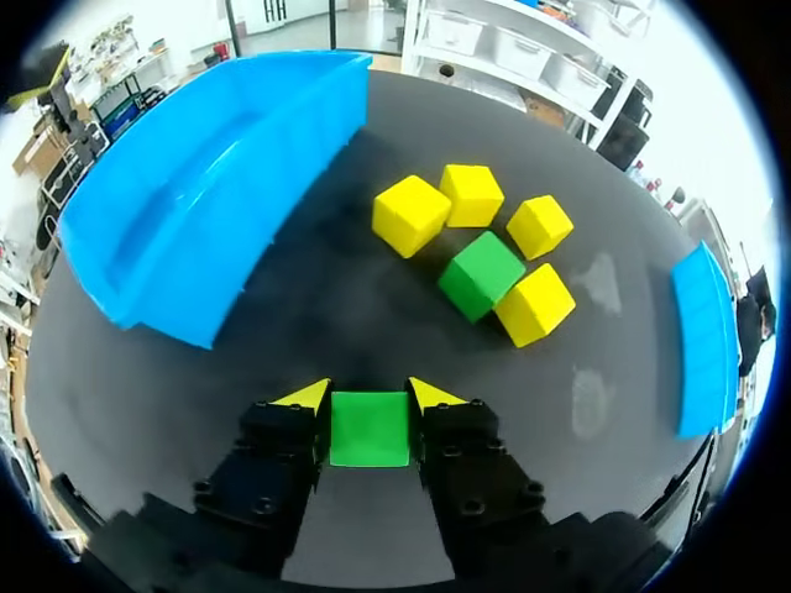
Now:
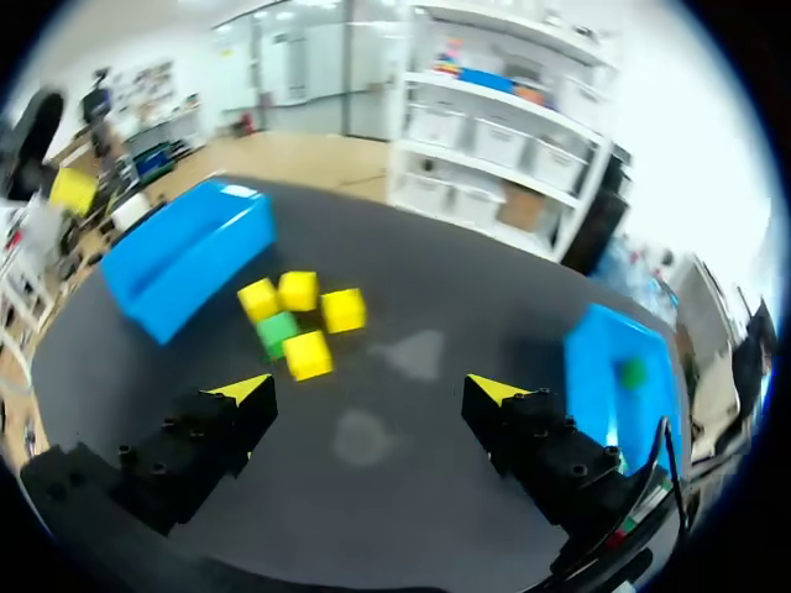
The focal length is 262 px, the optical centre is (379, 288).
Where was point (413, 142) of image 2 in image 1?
[429, 48]
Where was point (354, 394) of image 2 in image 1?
[575, 347]
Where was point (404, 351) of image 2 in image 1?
[596, 280]
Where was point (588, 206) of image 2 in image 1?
[609, 129]
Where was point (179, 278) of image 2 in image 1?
[230, 186]
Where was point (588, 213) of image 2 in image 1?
[608, 134]
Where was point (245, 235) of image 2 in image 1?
[337, 107]
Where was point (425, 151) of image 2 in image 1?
[443, 57]
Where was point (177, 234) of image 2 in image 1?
[183, 141]
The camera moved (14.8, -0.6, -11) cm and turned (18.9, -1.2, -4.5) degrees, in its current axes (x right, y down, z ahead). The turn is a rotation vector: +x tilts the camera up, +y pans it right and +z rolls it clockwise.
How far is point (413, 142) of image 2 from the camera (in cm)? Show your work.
In image 1: (429, 48)
Lens distortion: too large to triangulate
Depth ≈ 126.4 cm
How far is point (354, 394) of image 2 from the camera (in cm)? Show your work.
In image 1: (575, 347)
Lens distortion: too large to triangulate
Depth ≈ 21.8 cm
